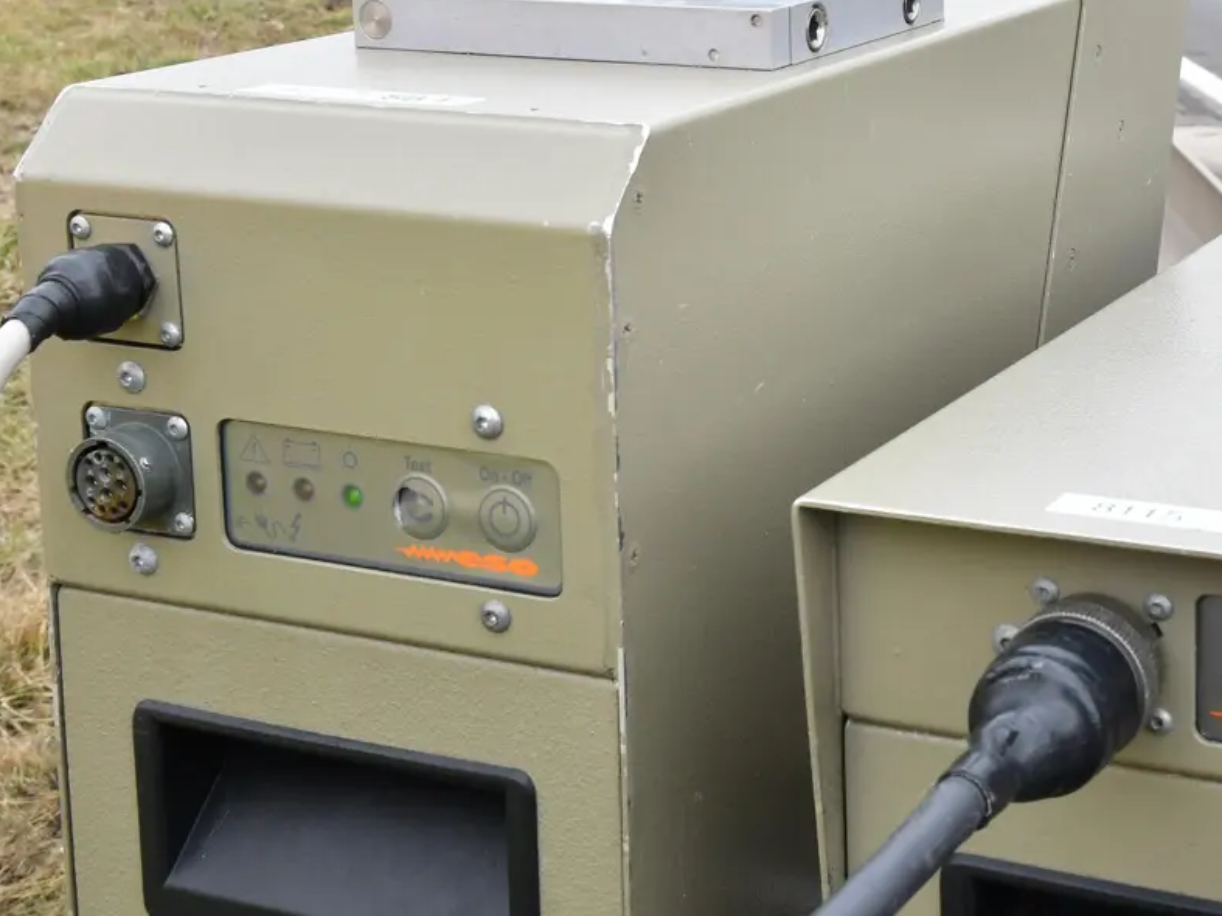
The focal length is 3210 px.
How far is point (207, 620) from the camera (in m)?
1.042
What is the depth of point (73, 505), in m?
1.047
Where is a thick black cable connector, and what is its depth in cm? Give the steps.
Position in the image: (1048, 713)
Opposite edges: (980, 787), (1117, 643)
Size in pixels = sqrt((1117 - 980)^2 + (787 - 643)^2) = 199 px
True size: about 6.0 cm
Depth = focal length * true size / size in pixels = 3210 * 6.0 / 199 = 96.8 cm
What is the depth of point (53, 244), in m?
1.036
